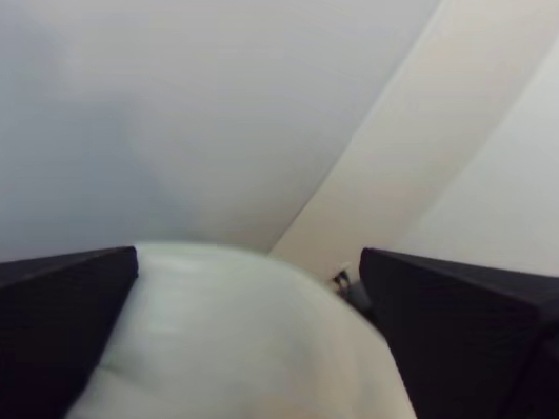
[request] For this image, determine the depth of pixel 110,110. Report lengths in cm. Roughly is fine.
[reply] 28 cm
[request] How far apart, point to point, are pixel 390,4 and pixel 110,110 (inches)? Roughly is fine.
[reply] 13 in
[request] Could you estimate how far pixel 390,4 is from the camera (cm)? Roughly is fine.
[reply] 37 cm
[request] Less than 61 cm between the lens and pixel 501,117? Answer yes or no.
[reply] No
